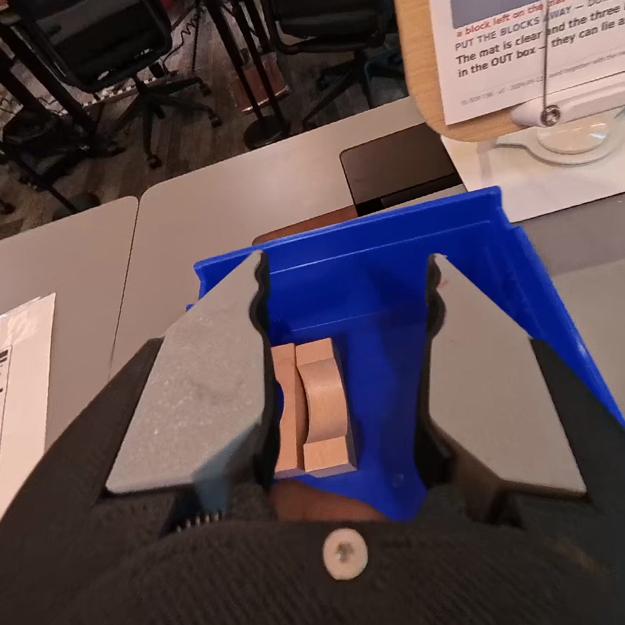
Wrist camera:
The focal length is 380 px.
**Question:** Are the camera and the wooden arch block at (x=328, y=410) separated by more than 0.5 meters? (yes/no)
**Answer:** No.

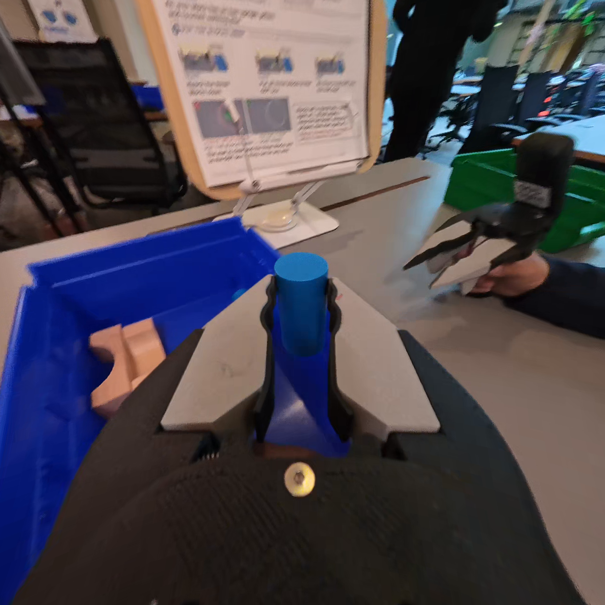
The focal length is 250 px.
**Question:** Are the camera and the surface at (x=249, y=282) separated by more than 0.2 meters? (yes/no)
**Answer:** Yes.

